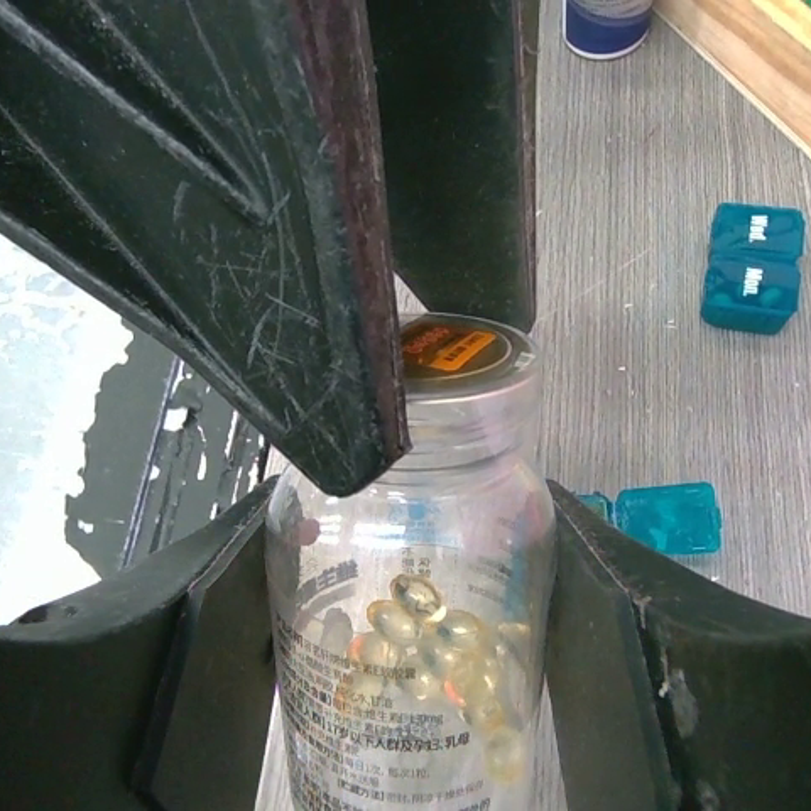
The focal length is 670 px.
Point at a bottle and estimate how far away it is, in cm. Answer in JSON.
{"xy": [409, 583], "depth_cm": 9.8}
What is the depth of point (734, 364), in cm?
31.2
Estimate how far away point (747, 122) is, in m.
0.356
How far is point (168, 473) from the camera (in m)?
0.344
